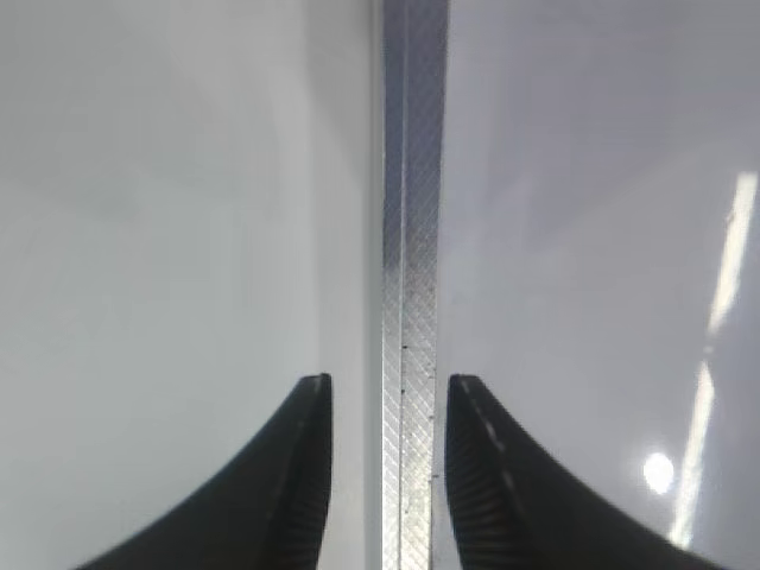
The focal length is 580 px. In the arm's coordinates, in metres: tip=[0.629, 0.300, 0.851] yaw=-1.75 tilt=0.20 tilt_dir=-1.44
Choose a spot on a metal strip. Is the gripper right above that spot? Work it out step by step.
Metal strip: at (416, 24)
Going straight down, the gripper lands at: (349, 316)
Error right in the picture ≈ 0.018 m
Error up in the picture ≈ 0.084 m
Picture right, in the arm's axes = (cos(yaw), sin(yaw)) = (cos(-1.75), sin(-1.75)) = (-0.178, -0.984)
Picture up, in the arm's axes = (-sin(yaw), cos(yaw)) = (0.984, -0.178)
Move = error right × picture right + error up × picture up = 0.018 × (-0.178, -0.984) + 0.084 × (0.984, -0.178) = (0.079, -0.033) m
New position = tip + move = (0.629, 0.300) + (0.079, -0.033) = (0.708, 0.267) m
Distance to move = √(0.079² + (-0.033)²) = 0.086 m
Lined up (within 0.02 m)? 0.086 ≥ 0.02, so no
